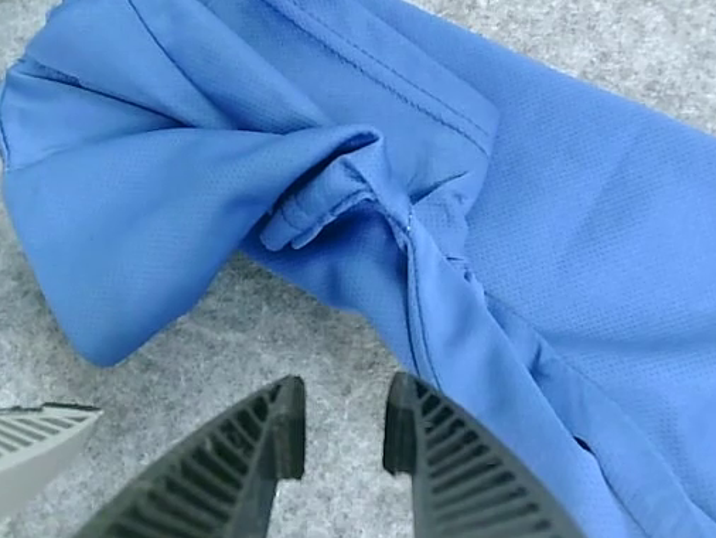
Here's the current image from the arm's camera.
Query: Depth reading at point <6, 96>? Roughly is fine. Tell me briefly.
Result: Looking through the camera, point <6, 96> is about 7 inches away.
Query: How far is point <694, 106> from where the picture was taken? Roughly is fine. Tell me briefly.
Result: The range from the camera to point <694, 106> is 8 inches.
Query: Which is at a greater distance from the camera, point <553, 64> or point <439, 194>? Use a full sentence.
Result: Comparing point <439, 194> and point <553, 64>, the more distant object is point <553, 64>.
Query: Depth estimate for point <171, 155>, please. Roughly is fine. Tell me briefly.
Result: By my estimate, point <171, 155> is 6 inches from the camera.
